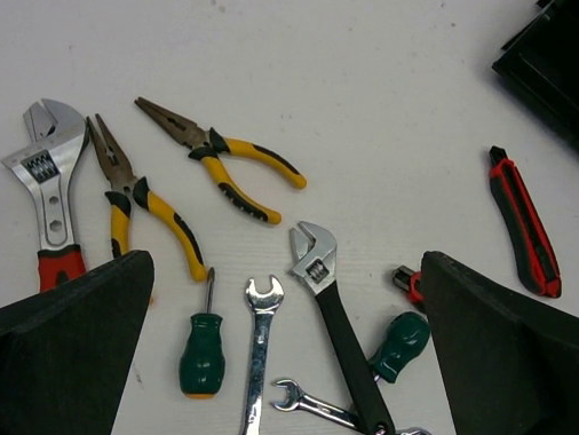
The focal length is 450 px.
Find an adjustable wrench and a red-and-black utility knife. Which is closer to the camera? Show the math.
Adjustable wrench: pixel (44, 165), depth ≈ 34.3 cm
Red-and-black utility knife: pixel (537, 267), depth ≈ 42.8 cm
Compare the depths: 34.3 < 42.8
Closer: adjustable wrench
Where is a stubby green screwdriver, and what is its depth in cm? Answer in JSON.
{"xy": [201, 370], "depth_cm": 31.5}
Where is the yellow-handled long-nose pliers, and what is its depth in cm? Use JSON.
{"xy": [204, 144], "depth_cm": 38.3}
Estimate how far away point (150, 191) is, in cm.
36.0
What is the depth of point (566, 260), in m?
0.459
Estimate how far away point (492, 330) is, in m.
0.094
